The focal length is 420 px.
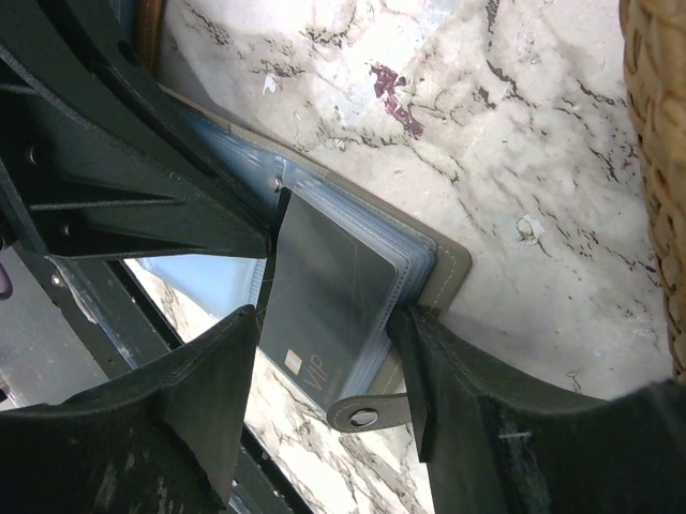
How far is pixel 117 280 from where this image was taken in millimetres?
289

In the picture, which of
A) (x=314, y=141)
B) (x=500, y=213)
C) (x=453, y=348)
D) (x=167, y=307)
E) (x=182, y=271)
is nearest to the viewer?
(x=453, y=348)

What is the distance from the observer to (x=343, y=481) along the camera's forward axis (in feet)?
0.744

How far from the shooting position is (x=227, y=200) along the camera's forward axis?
0.491 ft

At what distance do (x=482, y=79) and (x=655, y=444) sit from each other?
101 mm

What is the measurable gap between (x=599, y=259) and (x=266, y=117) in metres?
0.121

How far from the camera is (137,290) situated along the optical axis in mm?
282

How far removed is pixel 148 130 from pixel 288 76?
0.050 m

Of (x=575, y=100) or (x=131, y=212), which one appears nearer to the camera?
(x=575, y=100)

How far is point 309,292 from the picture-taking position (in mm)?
161

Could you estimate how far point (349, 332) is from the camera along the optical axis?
155 millimetres

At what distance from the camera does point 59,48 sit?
0.381ft

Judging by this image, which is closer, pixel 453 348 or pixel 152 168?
pixel 453 348

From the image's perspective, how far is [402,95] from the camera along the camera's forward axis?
0.125m

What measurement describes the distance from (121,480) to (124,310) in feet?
0.881

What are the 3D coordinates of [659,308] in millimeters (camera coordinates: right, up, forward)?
(82, -13, 109)

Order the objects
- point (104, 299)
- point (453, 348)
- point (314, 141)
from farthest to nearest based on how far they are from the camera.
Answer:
point (104, 299)
point (314, 141)
point (453, 348)

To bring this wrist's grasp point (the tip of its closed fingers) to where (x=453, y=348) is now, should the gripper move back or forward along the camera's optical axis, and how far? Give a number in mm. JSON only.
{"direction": "back", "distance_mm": 49}

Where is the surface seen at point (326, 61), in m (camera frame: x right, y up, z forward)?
(-0.006, 0.064, 0.135)

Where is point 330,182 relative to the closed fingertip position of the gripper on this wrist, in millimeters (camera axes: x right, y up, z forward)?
(0, 47, 1)

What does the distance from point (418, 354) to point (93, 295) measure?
0.946ft

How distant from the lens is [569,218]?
0.113 meters

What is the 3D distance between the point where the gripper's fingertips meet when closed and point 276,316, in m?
0.037

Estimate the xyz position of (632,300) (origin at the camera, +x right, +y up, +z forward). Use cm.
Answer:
(7.7, -1.1, 11.2)

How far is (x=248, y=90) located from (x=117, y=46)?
1.73 inches

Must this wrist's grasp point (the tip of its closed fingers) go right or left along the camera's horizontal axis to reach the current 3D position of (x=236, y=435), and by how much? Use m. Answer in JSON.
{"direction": "left", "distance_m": 0.026}

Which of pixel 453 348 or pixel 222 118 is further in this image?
pixel 222 118
